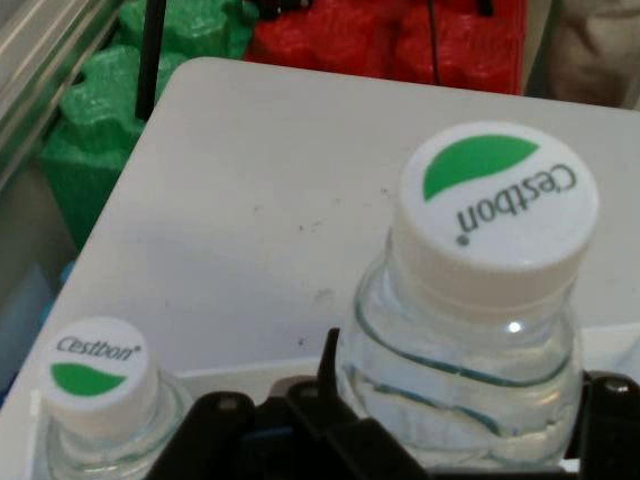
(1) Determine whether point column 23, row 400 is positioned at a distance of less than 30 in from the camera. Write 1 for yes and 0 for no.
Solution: 1
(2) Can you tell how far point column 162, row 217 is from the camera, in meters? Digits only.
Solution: 0.479
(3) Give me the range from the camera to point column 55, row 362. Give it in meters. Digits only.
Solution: 0.188
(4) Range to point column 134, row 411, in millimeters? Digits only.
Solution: 193
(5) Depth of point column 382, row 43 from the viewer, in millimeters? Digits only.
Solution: 728
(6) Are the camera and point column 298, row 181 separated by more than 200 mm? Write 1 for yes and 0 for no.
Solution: 1
